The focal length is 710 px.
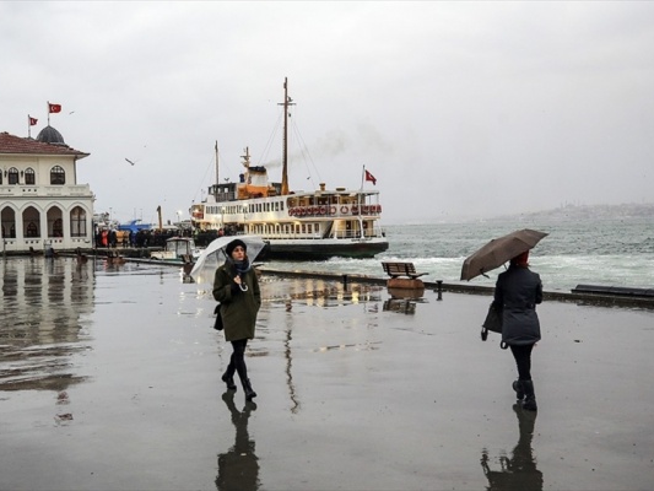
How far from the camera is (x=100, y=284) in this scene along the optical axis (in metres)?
24.8

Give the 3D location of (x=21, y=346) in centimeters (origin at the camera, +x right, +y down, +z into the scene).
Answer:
(-501, 166, 1160)

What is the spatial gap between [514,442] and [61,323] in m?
10.8

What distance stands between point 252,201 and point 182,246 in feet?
63.8

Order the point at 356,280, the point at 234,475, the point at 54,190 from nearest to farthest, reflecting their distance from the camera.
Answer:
the point at 234,475
the point at 356,280
the point at 54,190

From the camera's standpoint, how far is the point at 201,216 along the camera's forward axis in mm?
76062

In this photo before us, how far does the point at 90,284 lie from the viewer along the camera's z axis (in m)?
24.9

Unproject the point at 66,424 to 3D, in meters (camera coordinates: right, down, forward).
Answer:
(-2.54, 1.74, 6.91)

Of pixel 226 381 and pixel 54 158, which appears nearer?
pixel 226 381

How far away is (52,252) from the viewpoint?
46743 mm

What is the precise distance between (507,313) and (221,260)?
216 inches

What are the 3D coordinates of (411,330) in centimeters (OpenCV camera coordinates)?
(151, 152, 1277)

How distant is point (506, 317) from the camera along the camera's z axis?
7.44 m

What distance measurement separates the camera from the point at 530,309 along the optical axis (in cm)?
740

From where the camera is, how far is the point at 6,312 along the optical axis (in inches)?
651

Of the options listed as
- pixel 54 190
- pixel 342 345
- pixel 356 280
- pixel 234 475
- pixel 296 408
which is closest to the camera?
pixel 234 475

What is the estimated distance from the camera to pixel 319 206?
54.0 meters

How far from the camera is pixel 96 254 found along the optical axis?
1920 inches

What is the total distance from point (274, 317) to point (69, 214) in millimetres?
44294

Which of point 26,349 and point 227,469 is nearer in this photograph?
point 227,469

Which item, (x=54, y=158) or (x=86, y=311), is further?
(x=54, y=158)

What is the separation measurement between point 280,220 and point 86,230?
1540cm

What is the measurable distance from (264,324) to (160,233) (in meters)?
48.2
